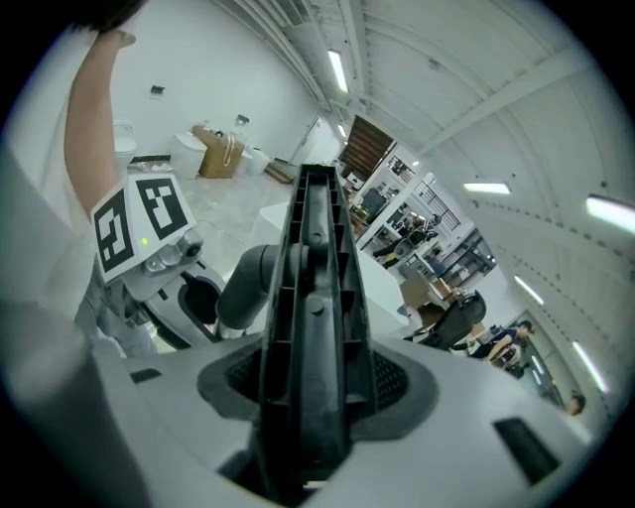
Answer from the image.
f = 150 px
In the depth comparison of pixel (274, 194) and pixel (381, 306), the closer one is pixel (381, 306).
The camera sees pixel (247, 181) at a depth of 2.59 m.
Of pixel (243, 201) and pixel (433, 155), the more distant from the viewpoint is pixel (433, 155).
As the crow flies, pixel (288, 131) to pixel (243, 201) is 3.26 m.
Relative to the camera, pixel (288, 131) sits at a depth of 3.56 m.
